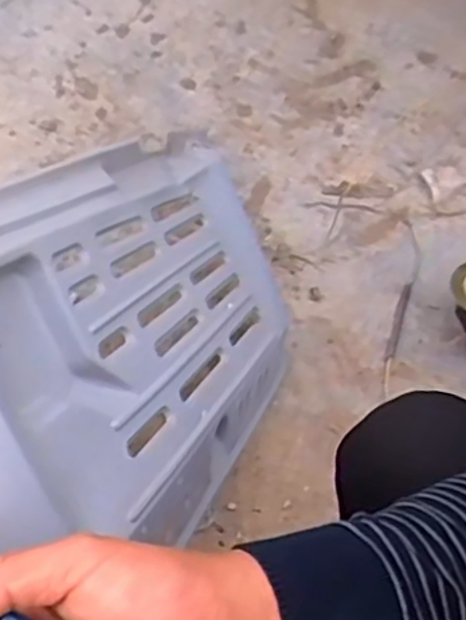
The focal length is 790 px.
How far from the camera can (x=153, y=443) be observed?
1.760ft

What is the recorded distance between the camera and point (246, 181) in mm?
1027

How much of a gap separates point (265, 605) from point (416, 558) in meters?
0.087

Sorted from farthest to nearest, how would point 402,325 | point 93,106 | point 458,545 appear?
1. point 93,106
2. point 402,325
3. point 458,545

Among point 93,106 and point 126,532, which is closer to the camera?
point 126,532

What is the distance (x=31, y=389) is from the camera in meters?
0.469

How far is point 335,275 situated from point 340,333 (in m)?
0.085

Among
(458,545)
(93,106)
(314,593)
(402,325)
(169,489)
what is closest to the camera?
(314,593)

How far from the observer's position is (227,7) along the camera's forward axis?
3.840 feet

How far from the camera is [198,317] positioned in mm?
680

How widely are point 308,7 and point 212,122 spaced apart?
0.898 ft

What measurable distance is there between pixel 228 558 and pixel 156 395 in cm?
23.1

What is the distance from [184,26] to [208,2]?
7.1 centimetres

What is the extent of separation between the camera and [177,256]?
70.6cm

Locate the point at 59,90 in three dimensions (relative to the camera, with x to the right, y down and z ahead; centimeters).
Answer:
(-23.2, -29.1, 106.3)

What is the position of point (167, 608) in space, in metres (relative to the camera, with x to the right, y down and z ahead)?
(-0.027, 0.122, 0.312)

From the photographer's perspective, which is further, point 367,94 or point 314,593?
point 367,94

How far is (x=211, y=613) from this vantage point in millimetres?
322

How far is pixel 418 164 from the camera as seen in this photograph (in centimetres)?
108.7

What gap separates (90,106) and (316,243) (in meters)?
0.355

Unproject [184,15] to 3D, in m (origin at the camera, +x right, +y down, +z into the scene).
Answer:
(-0.071, -0.420, 1.161)

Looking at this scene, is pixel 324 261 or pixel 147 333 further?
pixel 324 261

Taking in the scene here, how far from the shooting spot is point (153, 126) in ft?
3.512
